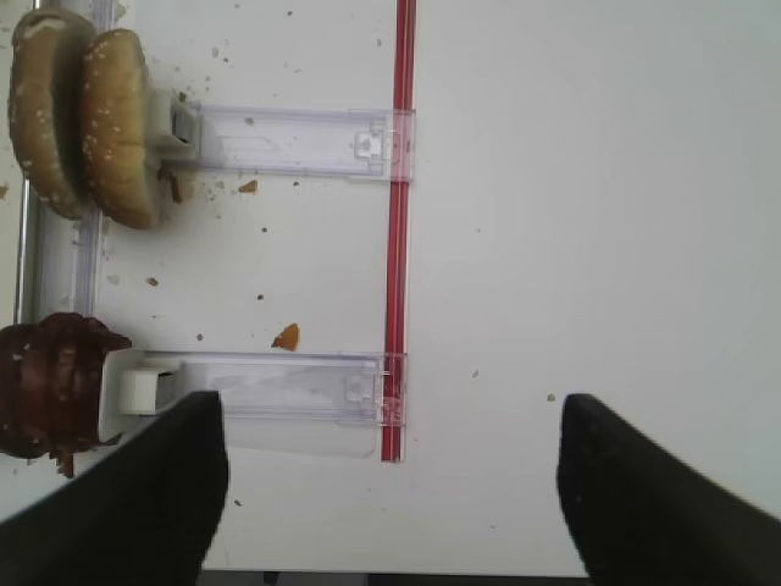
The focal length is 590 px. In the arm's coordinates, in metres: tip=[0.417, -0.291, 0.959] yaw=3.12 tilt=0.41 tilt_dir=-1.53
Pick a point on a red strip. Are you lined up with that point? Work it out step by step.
Red strip: at (408, 51)
Going straight down, the gripper lands at: (399, 347)
Offset right in the picture ~ 0.004 m
Offset up in the picture ~ 0.161 m
Picture right, in the arm's axes = (cos(yaw), sin(yaw)) = (cos(3.12), sin(3.12)) = (-1.000, 0.022)
Picture up, in the arm's axes = (-sin(yaw), cos(yaw)) = (-0.022, -1.000)
Move = offset right * picture right + offset up * picture up = 0.004 * (-1.000, 0.022) + 0.161 * (-0.022, -1.000) = (-0.008, -0.161) m
Goal = tip + move = (0.417, -0.291) + (-0.008, -0.161) = (0.409, -0.452) m
Distance to move = sqrt((-0.008)**2 + (-0.161)**2) = 0.161 m
Lined up (within 0.02 m)? 0.161 >= 0.02, so no
